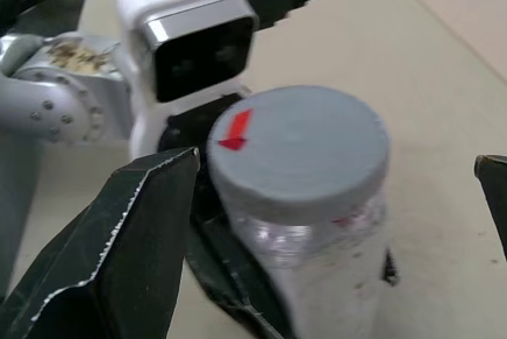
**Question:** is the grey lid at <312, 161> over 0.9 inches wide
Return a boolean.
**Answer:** true

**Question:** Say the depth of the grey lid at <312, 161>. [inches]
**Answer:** Around 4.5 inches.

